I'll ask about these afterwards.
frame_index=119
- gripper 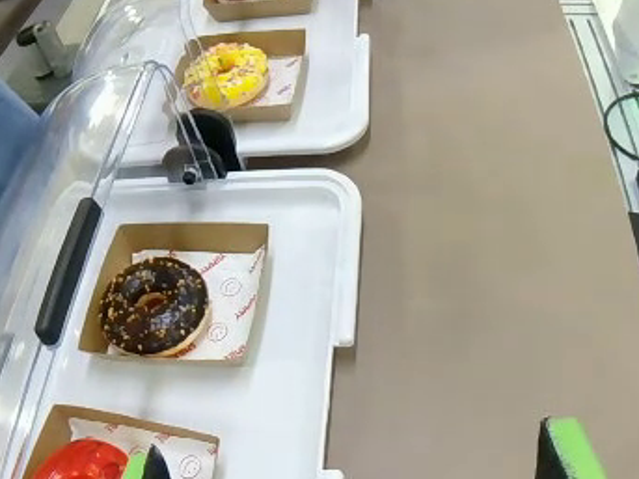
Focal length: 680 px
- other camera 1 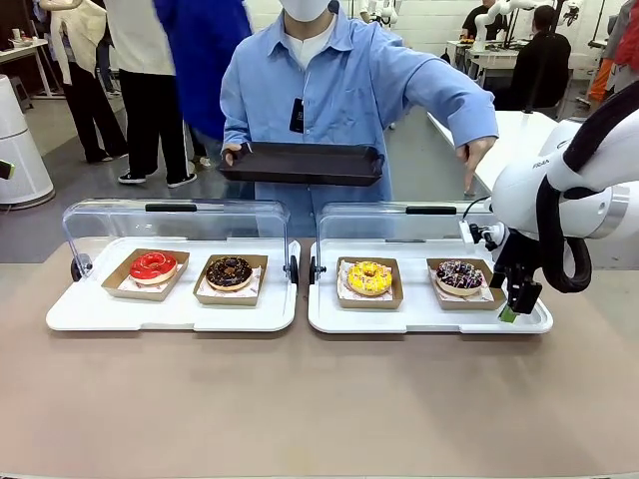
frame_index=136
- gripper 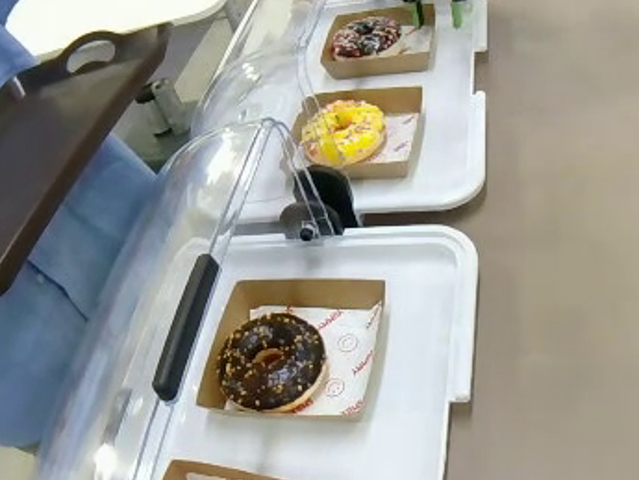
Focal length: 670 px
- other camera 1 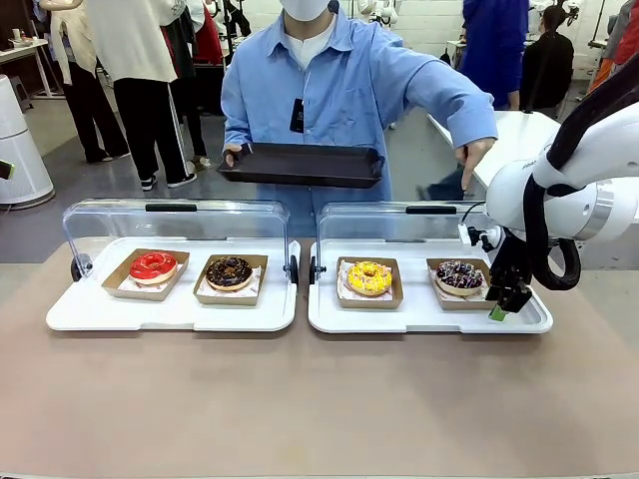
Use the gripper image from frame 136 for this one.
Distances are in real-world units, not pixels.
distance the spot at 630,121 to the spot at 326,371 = 43.5 cm
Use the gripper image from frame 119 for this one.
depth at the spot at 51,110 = 49.5 cm
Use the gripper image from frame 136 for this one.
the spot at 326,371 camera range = 54.6 cm
